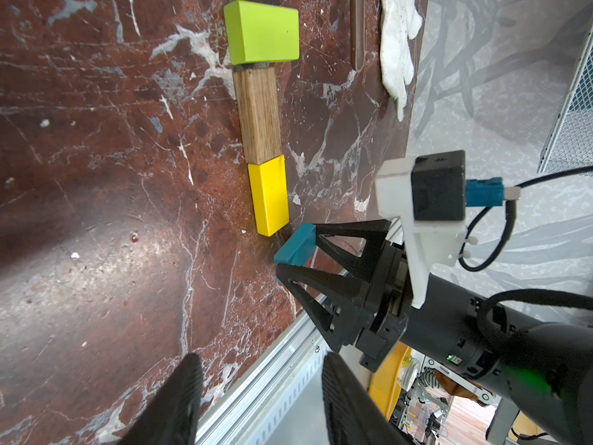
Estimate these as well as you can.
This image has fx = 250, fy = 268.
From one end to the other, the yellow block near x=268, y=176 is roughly 5.8cm.
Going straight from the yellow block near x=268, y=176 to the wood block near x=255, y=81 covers 6.4cm.
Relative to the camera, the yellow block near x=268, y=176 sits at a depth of 20.2cm.
